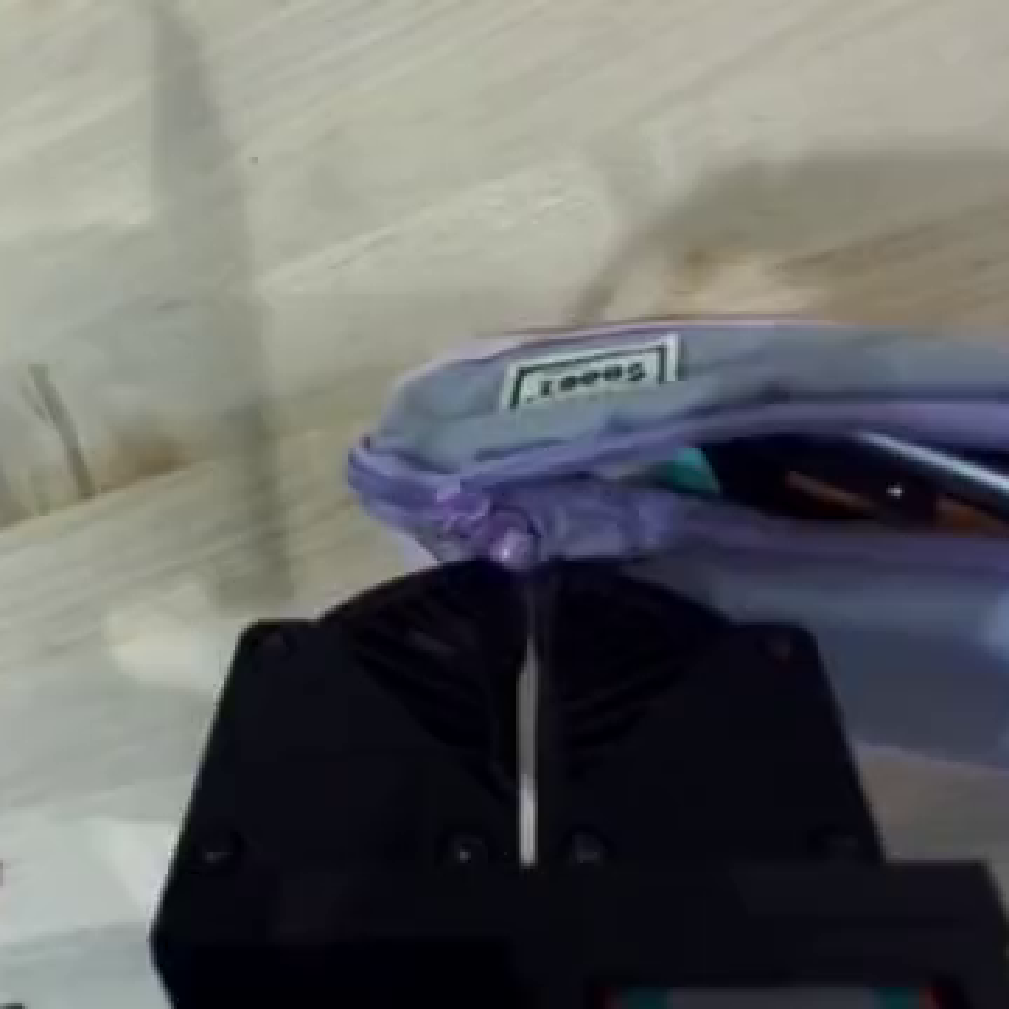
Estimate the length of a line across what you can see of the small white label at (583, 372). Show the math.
Physical size: about 3.9 cm
Edges: (505, 386), (676, 357)
Size in pixels = sqrt((676 - 505)^2 + (386 - 357)^2) = 173 px
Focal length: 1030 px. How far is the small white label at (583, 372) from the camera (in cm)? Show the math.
Depth = focal length * physical size / size in pixels = 1030 * 3.9 / 173 = 23.2 cm
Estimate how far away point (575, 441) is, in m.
0.20
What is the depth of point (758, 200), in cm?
25.6
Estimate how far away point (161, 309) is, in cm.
30.7
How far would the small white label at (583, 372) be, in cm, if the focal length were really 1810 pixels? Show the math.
Depth = focal length * physical size / size in pixels = 1810 * 3.9 / 173 = 40.8 cm
